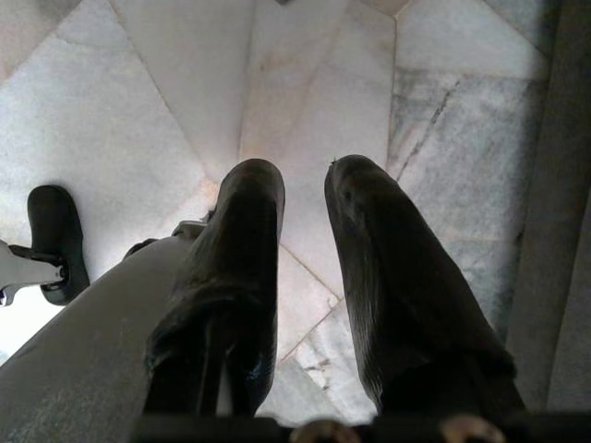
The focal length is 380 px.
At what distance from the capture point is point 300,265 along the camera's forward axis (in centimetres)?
64.1

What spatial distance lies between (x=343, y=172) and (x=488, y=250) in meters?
0.674

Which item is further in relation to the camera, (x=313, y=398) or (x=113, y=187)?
(x=313, y=398)

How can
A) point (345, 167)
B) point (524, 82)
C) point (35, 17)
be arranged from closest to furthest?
point (345, 167) < point (35, 17) < point (524, 82)

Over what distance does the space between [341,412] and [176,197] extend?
49.2cm

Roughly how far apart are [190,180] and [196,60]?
0.192m

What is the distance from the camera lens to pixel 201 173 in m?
0.609

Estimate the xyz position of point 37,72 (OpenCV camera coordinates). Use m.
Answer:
(-0.405, -0.224, 0.578)

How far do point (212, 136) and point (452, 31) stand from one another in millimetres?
440

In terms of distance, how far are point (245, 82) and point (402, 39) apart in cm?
27.3

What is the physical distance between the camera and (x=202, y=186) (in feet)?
2.005

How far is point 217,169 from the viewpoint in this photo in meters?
0.610

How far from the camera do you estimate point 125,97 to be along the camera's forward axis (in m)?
0.590

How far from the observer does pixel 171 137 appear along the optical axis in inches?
23.63

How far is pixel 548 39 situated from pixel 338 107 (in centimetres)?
38.6

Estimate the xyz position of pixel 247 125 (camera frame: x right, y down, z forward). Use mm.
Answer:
(-79, -146, 607)

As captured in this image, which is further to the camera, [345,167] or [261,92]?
[261,92]

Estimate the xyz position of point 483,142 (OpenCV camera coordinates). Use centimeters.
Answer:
(33.1, -12.7, 64.5)

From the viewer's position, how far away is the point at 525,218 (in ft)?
2.165

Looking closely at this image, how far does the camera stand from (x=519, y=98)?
64.3cm

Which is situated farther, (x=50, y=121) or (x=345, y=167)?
(x=50, y=121)

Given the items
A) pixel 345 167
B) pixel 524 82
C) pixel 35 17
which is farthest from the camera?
pixel 524 82

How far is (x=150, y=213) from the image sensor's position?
609 millimetres
